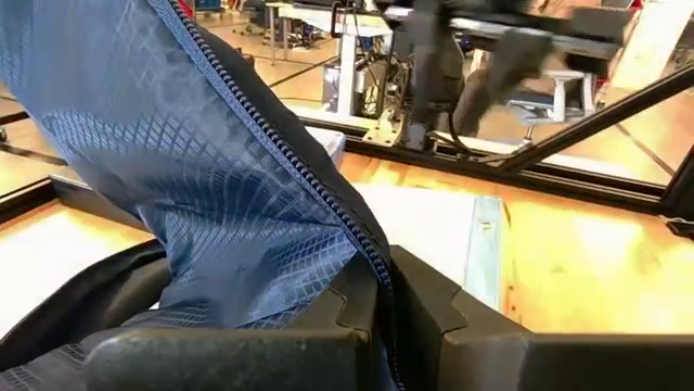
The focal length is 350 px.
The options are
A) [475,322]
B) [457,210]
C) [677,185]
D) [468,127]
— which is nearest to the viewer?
[475,322]

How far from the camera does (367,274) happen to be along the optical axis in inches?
3.24

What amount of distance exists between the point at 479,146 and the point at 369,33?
62.44 inches

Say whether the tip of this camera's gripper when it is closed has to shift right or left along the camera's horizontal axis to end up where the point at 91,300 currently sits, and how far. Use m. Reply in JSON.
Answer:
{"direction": "left", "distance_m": 0.195}

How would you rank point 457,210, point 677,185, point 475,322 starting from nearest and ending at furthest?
1. point 475,322
2. point 457,210
3. point 677,185

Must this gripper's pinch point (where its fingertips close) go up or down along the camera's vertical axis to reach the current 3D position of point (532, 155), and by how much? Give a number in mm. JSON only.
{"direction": "up", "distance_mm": 80}

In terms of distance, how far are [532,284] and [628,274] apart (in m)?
0.119

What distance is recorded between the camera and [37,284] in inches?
11.31

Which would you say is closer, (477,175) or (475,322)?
(475,322)

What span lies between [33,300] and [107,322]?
8.8 centimetres

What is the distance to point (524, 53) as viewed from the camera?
0.253m

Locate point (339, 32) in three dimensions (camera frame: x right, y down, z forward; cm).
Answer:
(-5.5, -93.3, 196.2)

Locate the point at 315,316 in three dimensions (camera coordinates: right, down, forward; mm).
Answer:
(-6, 21, 62)

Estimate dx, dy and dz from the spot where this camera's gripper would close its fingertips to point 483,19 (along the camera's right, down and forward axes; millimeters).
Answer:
(94, -159, 163)

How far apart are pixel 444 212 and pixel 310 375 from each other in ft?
1.089

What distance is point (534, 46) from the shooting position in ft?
0.817

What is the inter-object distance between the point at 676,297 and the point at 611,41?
27.9 centimetres

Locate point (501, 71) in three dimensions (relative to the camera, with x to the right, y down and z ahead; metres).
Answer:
(0.114, -0.095, 0.262)

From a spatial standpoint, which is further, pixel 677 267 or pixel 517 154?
pixel 517 154

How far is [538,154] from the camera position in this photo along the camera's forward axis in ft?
1.631

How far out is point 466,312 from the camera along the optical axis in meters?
0.064

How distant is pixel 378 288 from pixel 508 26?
25.6cm

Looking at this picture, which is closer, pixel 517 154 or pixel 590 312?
pixel 590 312

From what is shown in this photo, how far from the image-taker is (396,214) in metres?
0.352

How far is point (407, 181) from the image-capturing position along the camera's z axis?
1.654 feet

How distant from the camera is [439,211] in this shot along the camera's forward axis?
0.352 meters

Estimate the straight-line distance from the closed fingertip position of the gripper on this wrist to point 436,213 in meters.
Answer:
0.253
